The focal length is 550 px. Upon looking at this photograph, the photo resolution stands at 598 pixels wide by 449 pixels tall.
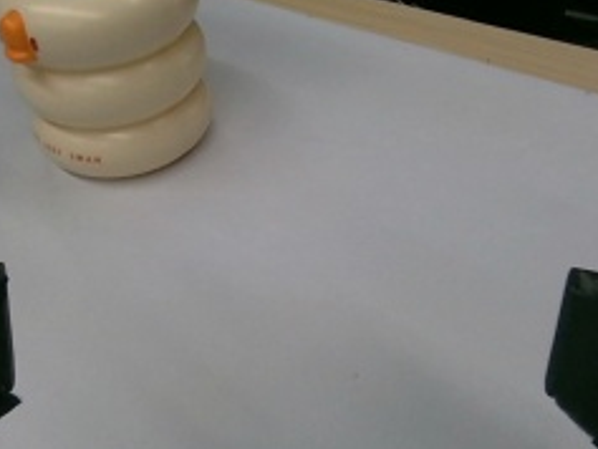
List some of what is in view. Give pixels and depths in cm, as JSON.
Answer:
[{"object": "cup", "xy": [104, 56], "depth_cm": 23.8}]

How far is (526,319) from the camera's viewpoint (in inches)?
9.19

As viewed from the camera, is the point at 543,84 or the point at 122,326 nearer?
the point at 122,326

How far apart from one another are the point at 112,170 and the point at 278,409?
6.05 inches

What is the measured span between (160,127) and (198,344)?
0.388 feet

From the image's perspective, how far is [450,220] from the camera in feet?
0.896

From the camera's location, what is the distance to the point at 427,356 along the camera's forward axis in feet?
0.720

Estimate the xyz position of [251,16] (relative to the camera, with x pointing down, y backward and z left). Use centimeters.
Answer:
(-16.4, -43.4, 3.9)

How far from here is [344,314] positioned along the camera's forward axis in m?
0.233

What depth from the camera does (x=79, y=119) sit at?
25.8cm

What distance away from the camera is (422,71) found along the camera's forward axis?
370mm

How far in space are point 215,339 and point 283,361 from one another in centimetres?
3.0

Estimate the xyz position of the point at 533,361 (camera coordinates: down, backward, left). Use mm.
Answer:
(52, -219, -87)

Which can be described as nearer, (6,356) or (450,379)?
(6,356)

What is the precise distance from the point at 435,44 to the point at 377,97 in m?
0.118

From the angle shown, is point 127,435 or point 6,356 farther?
point 127,435

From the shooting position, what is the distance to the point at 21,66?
0.251m

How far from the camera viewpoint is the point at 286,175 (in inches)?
11.70
